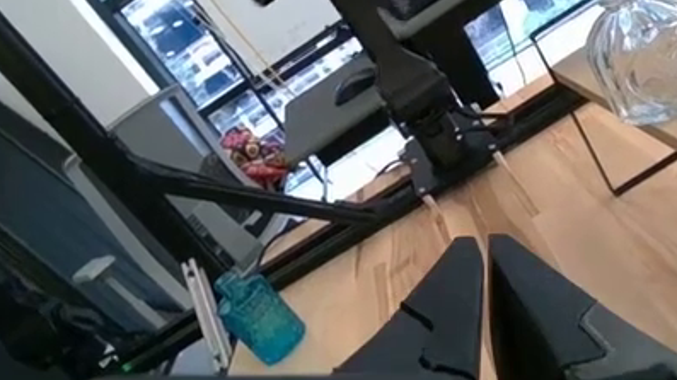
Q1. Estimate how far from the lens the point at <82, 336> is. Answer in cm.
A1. 87.3 centimetres.

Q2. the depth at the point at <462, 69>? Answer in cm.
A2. 106.0 centimetres.

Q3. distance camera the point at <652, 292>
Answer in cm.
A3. 38.3 centimetres.

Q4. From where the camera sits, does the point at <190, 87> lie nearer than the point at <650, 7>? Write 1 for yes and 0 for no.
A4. 0

